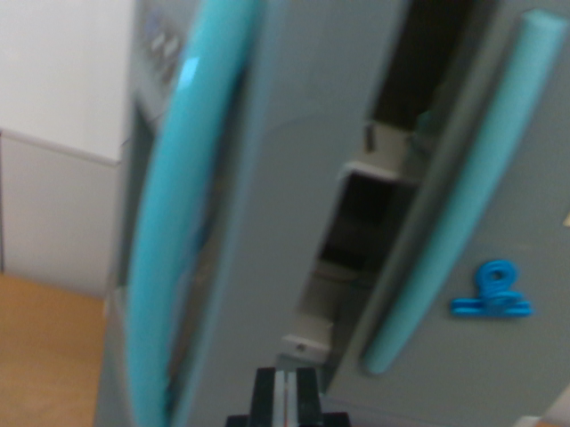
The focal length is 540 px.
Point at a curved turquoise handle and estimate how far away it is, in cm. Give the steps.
Pixel: (174, 213)
Edges: (142, 199), (202, 213)
Size in the image = sqrt((202 - 142)^2 + (213 - 199)^2) = 62 px
True size ≈ 2.4 cm
Depth = focal length * true size / size in the image = 540 * 2.4 / 62 = 20.9 cm
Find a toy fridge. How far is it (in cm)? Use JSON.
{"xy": [294, 178], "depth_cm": 21.8}
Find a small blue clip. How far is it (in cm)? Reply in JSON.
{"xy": [492, 291], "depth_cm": 36.1}
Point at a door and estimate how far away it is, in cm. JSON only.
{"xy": [517, 178], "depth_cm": 32.1}
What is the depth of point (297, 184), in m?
0.22
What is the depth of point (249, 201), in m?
0.22
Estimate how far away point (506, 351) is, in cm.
40.2
